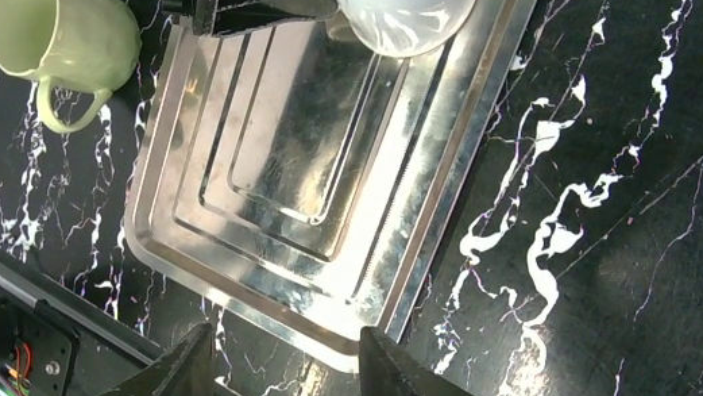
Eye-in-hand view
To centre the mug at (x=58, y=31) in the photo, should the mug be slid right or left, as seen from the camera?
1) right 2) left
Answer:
1
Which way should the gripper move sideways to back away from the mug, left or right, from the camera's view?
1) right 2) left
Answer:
1
